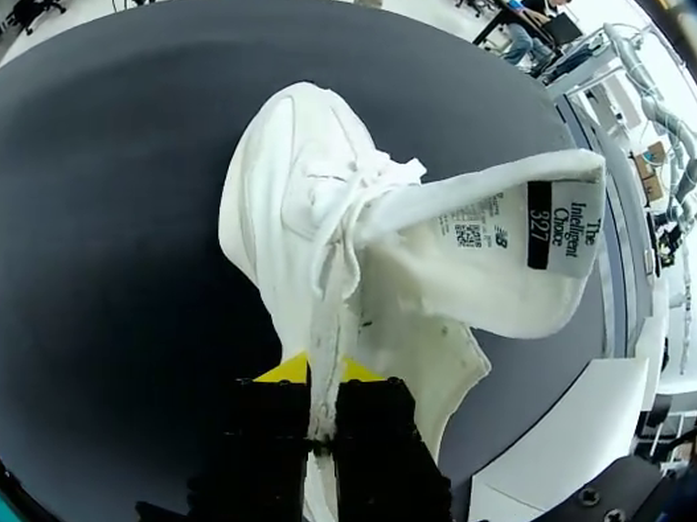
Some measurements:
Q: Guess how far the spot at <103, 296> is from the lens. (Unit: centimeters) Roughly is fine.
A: 14 cm
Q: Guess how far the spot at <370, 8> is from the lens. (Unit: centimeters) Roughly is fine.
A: 31 cm
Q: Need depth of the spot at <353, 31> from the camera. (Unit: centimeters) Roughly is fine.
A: 28 cm
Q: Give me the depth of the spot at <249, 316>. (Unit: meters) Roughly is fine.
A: 0.18 m
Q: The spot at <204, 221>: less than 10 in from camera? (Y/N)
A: Y
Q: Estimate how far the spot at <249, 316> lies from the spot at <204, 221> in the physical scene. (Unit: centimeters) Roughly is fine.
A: 8 cm
